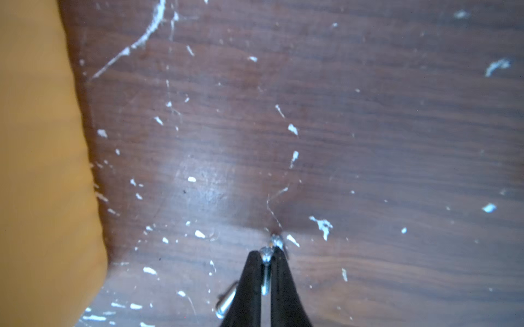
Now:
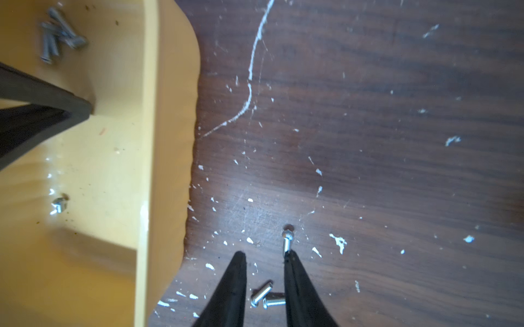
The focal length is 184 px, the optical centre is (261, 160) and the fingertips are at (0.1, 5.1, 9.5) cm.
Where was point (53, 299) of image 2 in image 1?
out of view
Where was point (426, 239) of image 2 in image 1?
[436, 213]
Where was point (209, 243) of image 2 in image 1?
[142, 243]
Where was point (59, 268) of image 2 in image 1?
out of view
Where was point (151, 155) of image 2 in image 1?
out of view
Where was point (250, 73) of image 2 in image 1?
out of view
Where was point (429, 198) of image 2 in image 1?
[448, 158]
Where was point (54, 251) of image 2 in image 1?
out of view
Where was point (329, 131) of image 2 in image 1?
[308, 58]
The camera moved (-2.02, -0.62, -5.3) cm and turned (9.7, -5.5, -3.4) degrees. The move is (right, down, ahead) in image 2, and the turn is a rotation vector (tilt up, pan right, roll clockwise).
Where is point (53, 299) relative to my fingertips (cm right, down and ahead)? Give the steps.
Match in image 1: out of view, so can't triangulate
Depth by eye ~ 15.1 cm
Right of the camera ~ -17.2 cm
Down from the camera ~ 10.7 cm
Offset = (right, down, depth) - fingertips = (-17.2, 10.7, 15.1) - (0.1, 5.1, 9.5) = (-17.3, 5.6, 5.6) cm
Between the fingers? no
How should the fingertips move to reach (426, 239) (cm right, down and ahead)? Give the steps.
Match in image 1: (436, 213)
Lens distortion: small
With the camera's turn undone = (436, 213) rotated by (-9.7, 5.5, 3.4) degrees = (484, 270)
Disparity in x = 484 - 426 = 58 px
Pixels from centre = 484 - 261 = 223 px
Depth = (focal length * move right - pixels from centre * move ahead) / disparity = (184 * (-2.02) - 223 * (-5.3)) / 58 = (-371.68 - (-1181.9)) / 58 = 810.22 / 58 = 14.0 cm
Right of the camera ~ 12.6 cm
Down from the camera ~ 5.6 cm
Offset = (right, down, depth) - fingertips = (12.6, 5.6, 14.0) - (0.1, 5.1, 9.5) = (12.5, 0.5, 4.5) cm
Between the fingers? no
